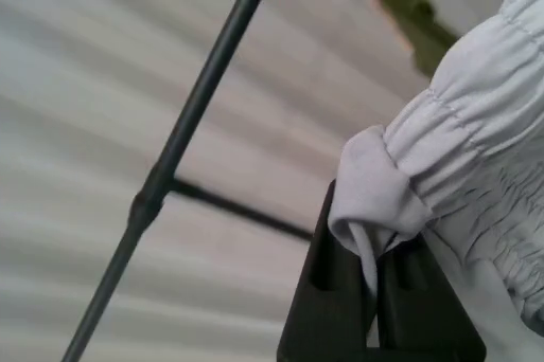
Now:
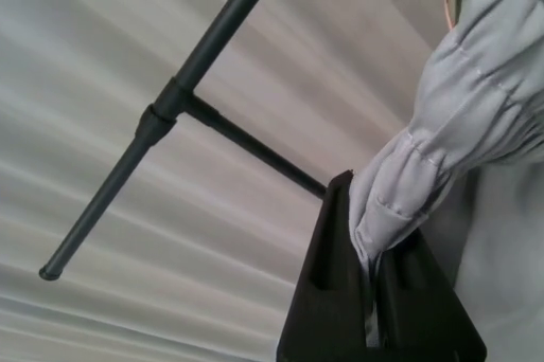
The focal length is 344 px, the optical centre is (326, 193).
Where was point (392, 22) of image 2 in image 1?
[339, 70]
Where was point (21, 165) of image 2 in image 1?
[18, 279]
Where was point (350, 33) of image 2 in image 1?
[304, 88]
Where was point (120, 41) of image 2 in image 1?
[97, 142]
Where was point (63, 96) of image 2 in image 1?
[50, 204]
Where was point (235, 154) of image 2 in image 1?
[223, 219]
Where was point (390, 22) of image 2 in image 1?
[338, 71]
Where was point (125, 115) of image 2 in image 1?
[113, 208]
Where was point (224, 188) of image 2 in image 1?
[219, 255]
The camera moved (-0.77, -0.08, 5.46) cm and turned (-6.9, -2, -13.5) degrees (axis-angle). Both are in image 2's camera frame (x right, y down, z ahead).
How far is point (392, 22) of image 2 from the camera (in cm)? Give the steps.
In image 1: (339, 70)
Lens distortion: small
Corrected for the turn = (339, 70) rotated by (6.9, 2, 13.5) degrees = (387, 29)
Shift in y = 29 - 22 = 7 px, too small to triangulate
Depth by eye ≈ 101.2 cm
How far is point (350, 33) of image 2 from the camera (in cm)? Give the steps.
In image 1: (304, 88)
Lens distortion: small
Corrected for the turn = (304, 88) rotated by (6.9, 2, 13.5) degrees = (346, 40)
Shift in y = 40 - 33 = 7 px, too small to triangulate
Depth by eye ≈ 101.1 cm
